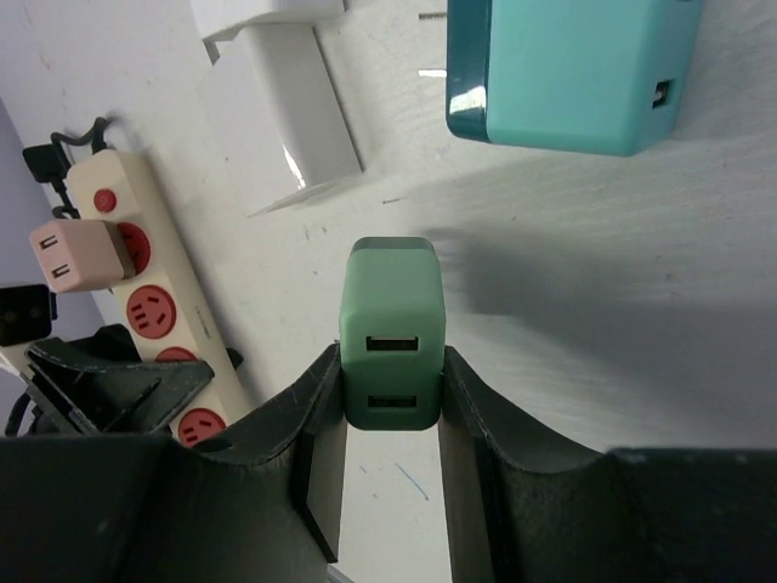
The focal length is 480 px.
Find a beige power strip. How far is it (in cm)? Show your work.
Location: (171, 324)
Opposite edges: (121, 309), (195, 277)
Span in the image = sqrt((195 - 121)^2 + (309 - 277)^2) = 81 px
True span ≈ 5.2 cm
Depth = focal length * true span / span in the image = 480 * 5.2 / 81 = 30.8 cm
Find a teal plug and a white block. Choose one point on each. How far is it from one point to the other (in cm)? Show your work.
Teal plug: pixel (392, 310), depth ≈ 11.9 cm
White block: pixel (271, 108), depth ≈ 16.1 cm
Gap in the image plane ≈ 7.9 cm
Depth gap = 16.1 - 11.9 = 4.2 cm
Straight-line distance = sqrt(gap in the image plane^2 + depth gap^2) = sqrt(7.9^2 + 4.2^2) = 8.9 cm
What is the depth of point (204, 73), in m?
0.237
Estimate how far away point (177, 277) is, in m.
0.320
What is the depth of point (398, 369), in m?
0.126
